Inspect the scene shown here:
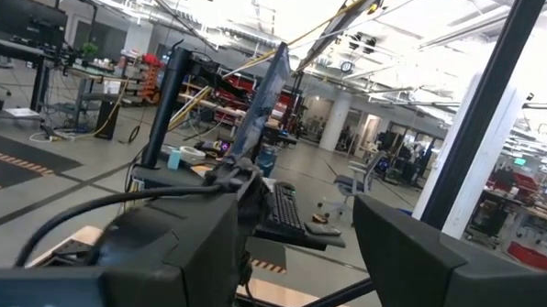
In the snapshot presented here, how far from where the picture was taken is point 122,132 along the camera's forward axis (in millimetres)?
4565

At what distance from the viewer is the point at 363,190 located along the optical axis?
4.184 metres

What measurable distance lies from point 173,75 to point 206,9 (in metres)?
4.858

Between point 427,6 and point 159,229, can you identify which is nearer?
point 159,229

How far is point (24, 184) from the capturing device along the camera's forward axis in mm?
2359

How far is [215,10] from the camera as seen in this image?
5.110 metres

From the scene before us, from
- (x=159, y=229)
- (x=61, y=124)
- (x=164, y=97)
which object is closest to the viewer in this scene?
(x=159, y=229)

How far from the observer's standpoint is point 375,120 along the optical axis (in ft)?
18.089

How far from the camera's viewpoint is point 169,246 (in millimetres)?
66

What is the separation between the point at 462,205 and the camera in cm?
363.2

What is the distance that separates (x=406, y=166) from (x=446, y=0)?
294.7 centimetres

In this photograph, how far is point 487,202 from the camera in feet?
15.670

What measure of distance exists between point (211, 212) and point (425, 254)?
0.187 feet

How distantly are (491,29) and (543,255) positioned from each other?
10.899 ft

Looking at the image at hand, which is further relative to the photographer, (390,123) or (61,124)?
(390,123)

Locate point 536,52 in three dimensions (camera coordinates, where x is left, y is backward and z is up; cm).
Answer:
(-284.5, -322.7, 109.3)

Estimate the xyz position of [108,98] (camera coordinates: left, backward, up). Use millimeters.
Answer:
(2272, -4045, 759)

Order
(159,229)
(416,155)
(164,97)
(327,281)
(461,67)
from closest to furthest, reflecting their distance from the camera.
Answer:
1. (159,229)
2. (164,97)
3. (327,281)
4. (461,67)
5. (416,155)

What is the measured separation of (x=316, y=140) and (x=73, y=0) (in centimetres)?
441.9

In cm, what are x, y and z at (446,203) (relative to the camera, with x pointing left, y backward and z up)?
(-33.0, -56.7, -9.6)

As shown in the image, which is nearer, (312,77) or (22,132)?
(22,132)

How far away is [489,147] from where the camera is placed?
3428 millimetres

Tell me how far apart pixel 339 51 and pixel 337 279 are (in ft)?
12.807
